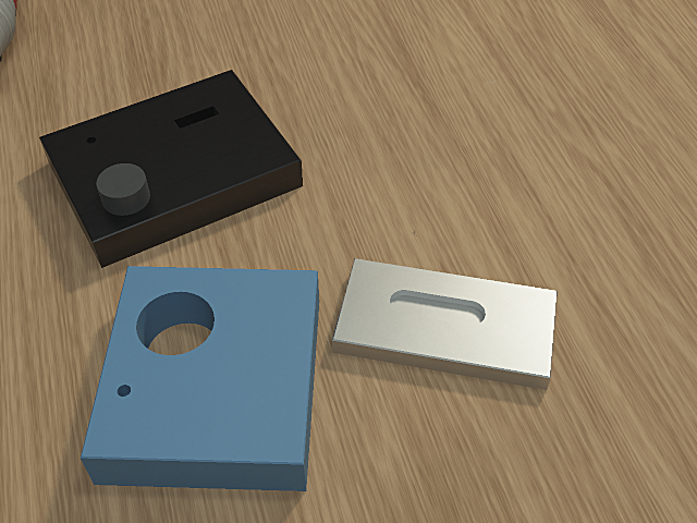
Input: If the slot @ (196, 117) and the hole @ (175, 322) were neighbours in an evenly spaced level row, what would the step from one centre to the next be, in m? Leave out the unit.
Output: 0.12
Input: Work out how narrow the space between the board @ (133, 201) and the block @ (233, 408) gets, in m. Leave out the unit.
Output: 0.02
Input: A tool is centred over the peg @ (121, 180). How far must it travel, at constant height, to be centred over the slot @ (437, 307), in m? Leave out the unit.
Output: 0.14
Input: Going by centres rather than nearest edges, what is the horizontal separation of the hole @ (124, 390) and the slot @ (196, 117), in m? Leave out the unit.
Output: 0.15
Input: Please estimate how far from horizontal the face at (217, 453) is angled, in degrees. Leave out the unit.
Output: 0
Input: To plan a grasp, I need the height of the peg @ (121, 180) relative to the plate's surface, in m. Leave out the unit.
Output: 0.01
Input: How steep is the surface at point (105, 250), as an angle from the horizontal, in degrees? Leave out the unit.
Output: 90
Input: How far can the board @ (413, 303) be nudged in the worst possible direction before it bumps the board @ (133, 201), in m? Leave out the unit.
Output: 0.05
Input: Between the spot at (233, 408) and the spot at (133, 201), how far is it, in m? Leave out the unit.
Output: 0.11
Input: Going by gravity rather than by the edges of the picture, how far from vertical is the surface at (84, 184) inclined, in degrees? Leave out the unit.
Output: 90
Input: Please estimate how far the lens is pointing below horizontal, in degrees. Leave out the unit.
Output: 51
